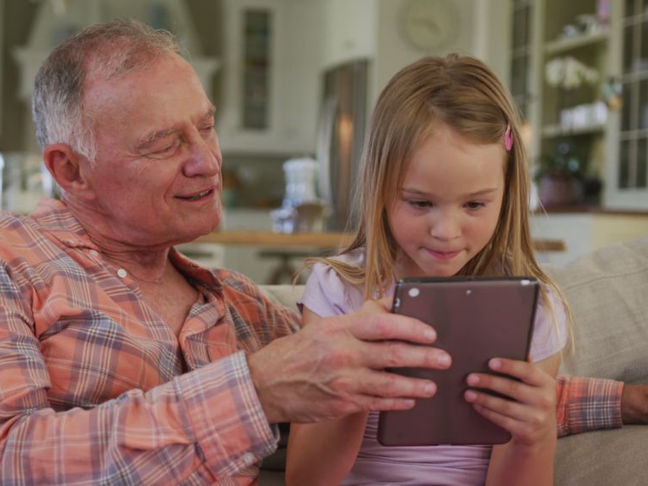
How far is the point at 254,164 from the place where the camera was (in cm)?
856

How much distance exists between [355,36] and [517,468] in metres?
6.64

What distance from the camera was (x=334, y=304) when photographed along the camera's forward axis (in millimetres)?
1346

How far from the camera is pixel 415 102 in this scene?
1.31 metres

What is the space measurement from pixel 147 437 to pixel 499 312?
0.40m

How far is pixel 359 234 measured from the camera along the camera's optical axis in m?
1.47

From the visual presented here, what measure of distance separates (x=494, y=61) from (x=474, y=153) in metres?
6.03

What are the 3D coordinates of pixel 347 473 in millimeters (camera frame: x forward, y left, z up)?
(1305, -32, -319)

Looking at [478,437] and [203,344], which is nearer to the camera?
[478,437]

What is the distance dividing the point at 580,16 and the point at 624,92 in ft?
3.24

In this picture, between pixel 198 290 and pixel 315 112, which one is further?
pixel 315 112

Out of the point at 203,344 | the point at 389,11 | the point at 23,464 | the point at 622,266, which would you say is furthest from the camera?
the point at 389,11

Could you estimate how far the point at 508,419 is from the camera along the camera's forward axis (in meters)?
1.06

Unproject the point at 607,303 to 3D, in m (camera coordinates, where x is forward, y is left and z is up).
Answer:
(1.62, -0.49, -0.10)

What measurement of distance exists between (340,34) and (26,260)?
691 cm

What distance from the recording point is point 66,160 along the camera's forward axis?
1405 mm

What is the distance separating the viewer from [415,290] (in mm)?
964

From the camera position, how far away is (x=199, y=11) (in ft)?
27.7

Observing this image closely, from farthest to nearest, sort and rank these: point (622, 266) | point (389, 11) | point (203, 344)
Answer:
point (389, 11) → point (622, 266) → point (203, 344)

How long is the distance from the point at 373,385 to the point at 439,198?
38 cm

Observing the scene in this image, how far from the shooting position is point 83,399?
1226mm

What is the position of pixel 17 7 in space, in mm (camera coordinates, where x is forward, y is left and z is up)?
(8009, 2597, 1997)

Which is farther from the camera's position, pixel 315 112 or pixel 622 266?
pixel 315 112
